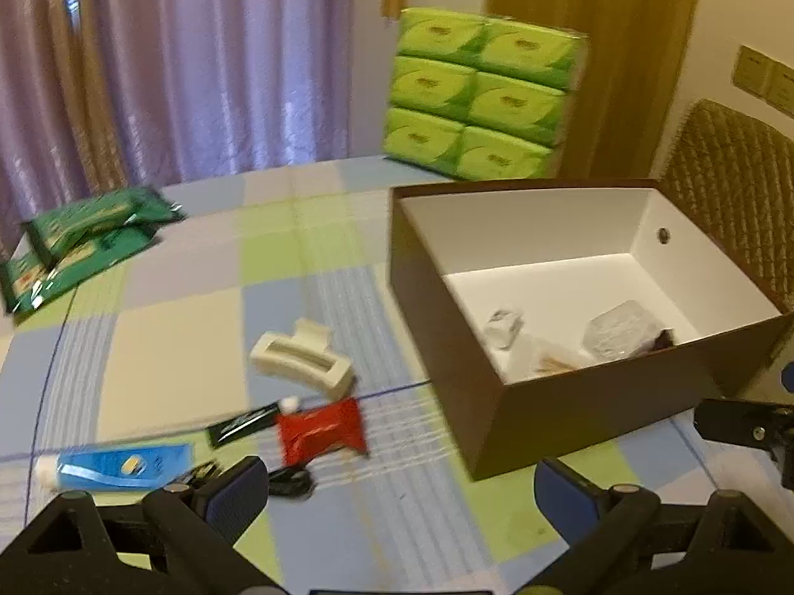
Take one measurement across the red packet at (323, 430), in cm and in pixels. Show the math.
Physical size: about 6.6 cm
Endpoints: (279, 437), (361, 425)
Size in pixels = sqrt((361 - 279)^2 + (437 - 425)^2) = 83 px
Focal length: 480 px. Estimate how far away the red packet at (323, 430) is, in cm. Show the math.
Distance = focal length * physical size / size in pixels = 480 * 6.6 / 83 = 38.2 cm
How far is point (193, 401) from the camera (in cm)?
38.8
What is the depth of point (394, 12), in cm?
86.8
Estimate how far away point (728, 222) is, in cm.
72.5
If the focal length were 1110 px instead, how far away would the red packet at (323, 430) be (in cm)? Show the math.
Distance = focal length * physical size / size in pixels = 1110 * 6.6 / 83 = 88.3 cm
